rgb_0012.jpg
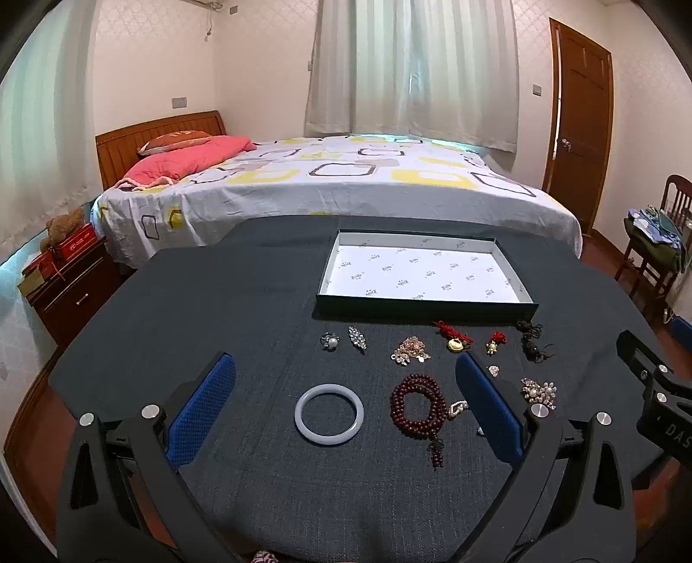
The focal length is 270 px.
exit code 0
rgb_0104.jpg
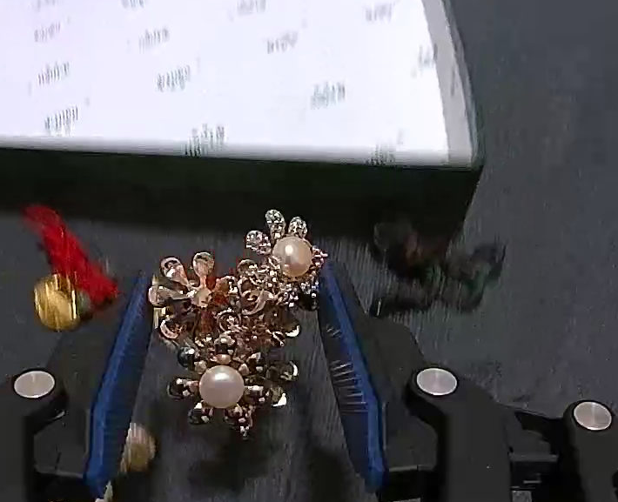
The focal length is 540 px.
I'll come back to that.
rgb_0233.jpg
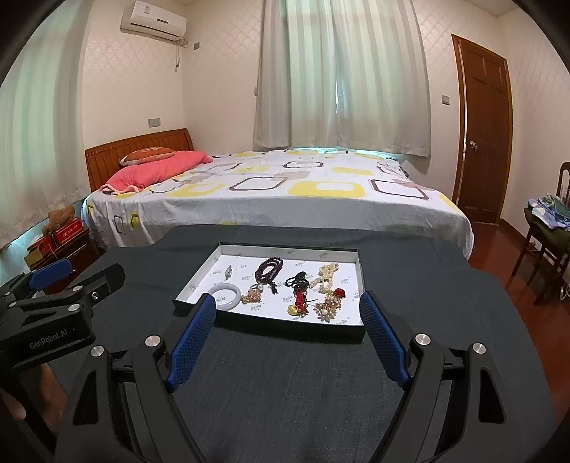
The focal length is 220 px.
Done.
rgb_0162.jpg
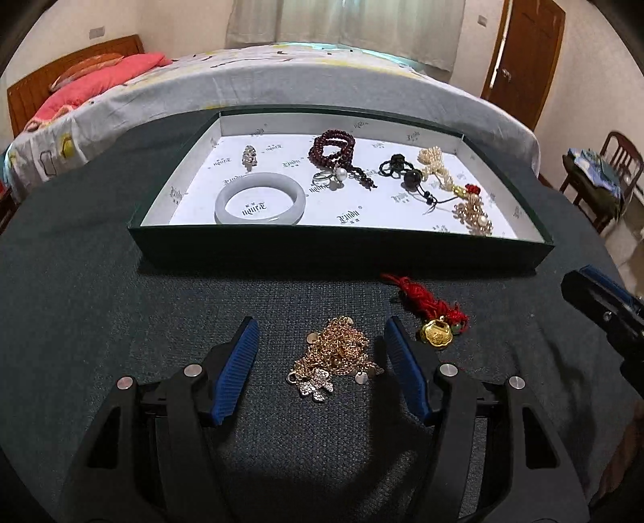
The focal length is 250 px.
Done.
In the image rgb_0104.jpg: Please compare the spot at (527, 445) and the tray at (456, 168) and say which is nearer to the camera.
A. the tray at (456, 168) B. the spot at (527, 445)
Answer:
B
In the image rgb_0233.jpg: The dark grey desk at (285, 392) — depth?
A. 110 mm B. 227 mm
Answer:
B
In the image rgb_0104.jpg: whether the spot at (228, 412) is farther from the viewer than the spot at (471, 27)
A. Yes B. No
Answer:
B
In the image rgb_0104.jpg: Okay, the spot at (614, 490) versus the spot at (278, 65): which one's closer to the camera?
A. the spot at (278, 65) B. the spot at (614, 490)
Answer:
B
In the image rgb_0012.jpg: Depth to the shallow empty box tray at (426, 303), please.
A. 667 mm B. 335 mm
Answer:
B
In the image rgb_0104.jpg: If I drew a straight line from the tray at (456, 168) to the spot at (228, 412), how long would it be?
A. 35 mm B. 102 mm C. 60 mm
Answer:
B
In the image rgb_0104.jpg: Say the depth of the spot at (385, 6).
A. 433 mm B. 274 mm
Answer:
B
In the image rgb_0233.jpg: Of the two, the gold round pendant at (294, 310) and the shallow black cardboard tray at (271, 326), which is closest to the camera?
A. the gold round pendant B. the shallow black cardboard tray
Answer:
B
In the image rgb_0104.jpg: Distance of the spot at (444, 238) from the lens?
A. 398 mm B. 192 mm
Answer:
B
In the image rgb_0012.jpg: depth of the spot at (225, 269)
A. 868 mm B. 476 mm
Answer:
B
